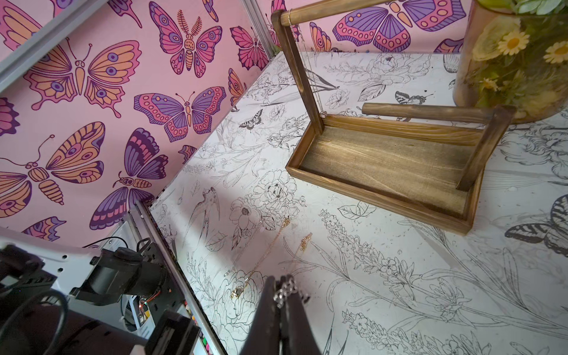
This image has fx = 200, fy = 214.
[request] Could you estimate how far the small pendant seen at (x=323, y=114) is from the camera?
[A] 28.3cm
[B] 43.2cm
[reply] [B]
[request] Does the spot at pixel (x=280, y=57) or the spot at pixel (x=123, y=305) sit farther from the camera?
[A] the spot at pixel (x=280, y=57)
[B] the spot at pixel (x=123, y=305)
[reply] [A]
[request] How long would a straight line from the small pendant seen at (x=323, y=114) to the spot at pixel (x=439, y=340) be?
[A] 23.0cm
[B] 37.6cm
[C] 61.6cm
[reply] [B]
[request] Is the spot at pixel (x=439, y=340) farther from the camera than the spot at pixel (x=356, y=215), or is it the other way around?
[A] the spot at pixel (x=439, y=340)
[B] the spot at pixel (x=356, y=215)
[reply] [B]
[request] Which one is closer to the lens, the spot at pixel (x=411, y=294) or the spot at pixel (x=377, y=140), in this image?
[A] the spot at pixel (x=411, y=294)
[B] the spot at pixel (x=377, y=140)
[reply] [A]
